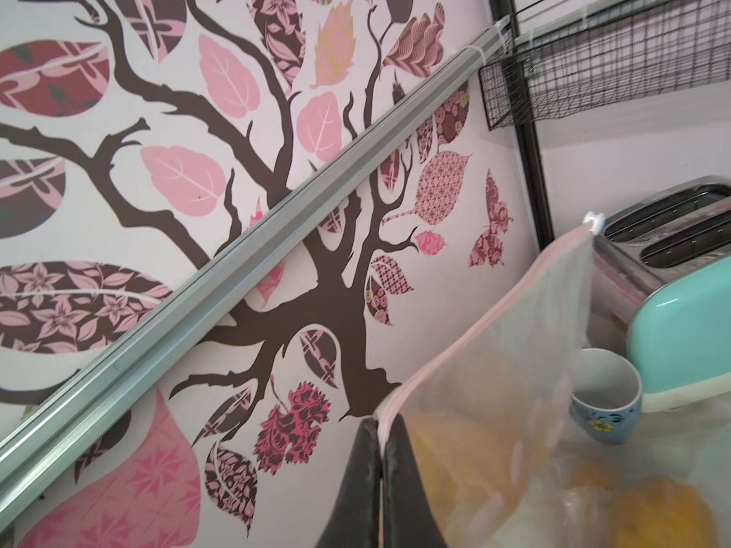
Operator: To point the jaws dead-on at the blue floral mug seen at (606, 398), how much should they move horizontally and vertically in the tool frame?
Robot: Right 29.6 centimetres / down 23.7 centimetres.
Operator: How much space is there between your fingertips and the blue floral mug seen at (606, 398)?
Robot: Approximately 43.6 centimetres.
